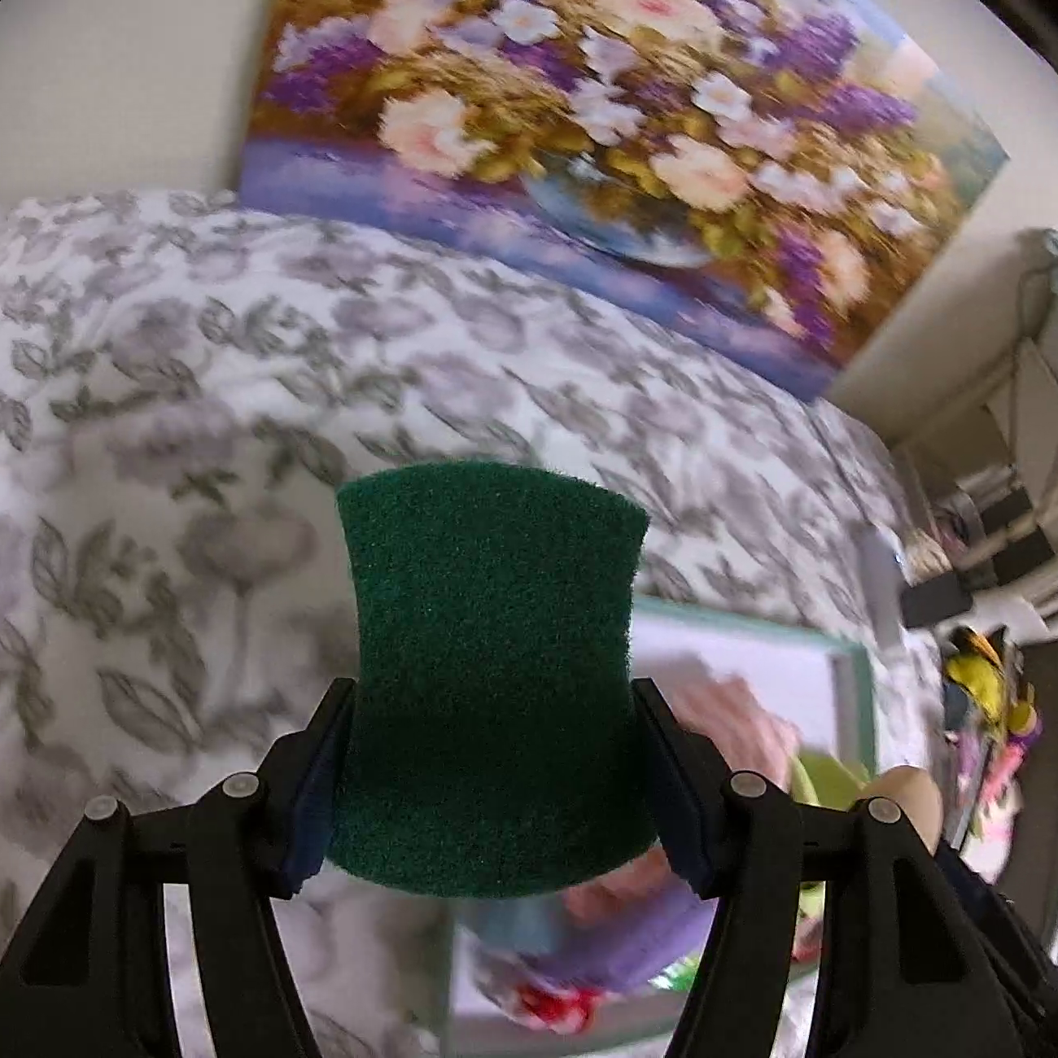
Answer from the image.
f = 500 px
- Which is at less depth: the flower painting located at x=745, y=174 or the sponge located at x=492, y=758?
- the sponge
- Across, is the sponge located at x=492, y=758 bigger than 4 cm?
- yes
